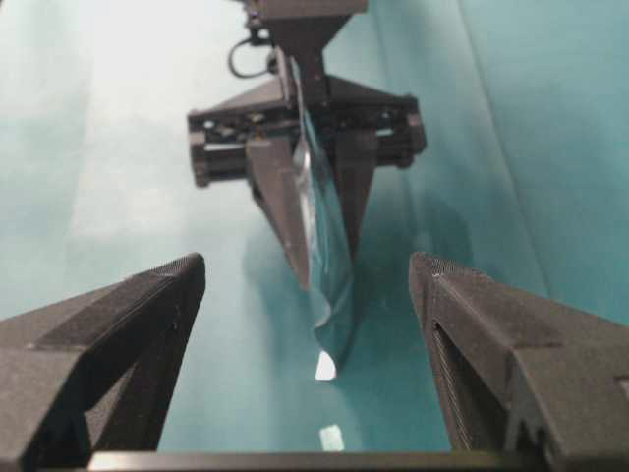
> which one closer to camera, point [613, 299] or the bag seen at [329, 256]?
the bag seen at [329, 256]
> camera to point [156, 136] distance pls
20.9 in
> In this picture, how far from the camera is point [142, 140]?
20.9 in
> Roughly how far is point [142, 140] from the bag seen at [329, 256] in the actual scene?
12.2 in
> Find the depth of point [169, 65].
22.7 in
